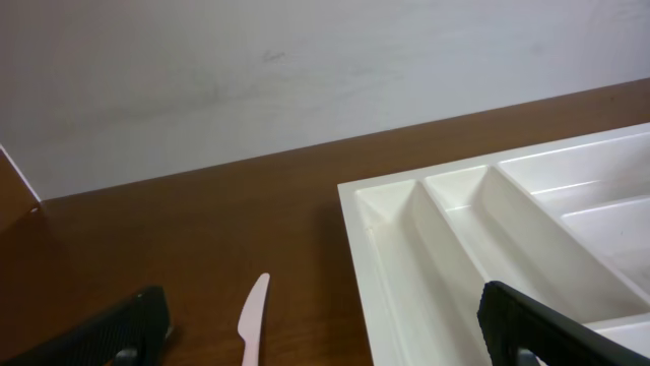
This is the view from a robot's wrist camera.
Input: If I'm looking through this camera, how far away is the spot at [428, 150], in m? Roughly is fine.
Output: Around 0.53 meters.
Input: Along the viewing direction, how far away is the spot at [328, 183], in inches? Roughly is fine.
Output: Around 19 inches.
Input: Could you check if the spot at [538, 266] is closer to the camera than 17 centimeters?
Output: No.
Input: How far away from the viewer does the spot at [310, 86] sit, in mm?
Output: Around 577 millimeters.
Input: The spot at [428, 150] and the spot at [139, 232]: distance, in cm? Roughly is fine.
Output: Around 45 centimeters.
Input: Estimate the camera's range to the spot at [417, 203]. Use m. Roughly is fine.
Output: Around 0.37 meters.
